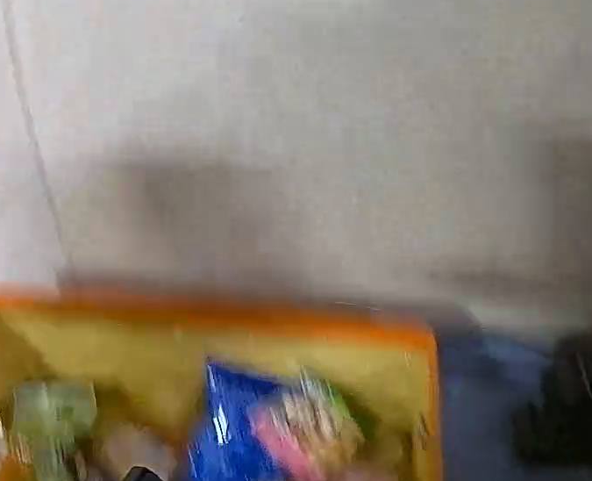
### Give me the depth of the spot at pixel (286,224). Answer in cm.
Roughly 38.9 cm.

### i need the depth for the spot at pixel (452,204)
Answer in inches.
Roughly 14.3 in.

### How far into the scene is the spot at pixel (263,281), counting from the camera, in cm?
Roughly 41.9 cm.

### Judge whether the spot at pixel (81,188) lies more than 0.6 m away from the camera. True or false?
False.

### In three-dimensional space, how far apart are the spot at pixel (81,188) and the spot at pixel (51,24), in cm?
Roughly 12.9 cm.

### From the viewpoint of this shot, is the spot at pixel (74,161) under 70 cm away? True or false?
True.

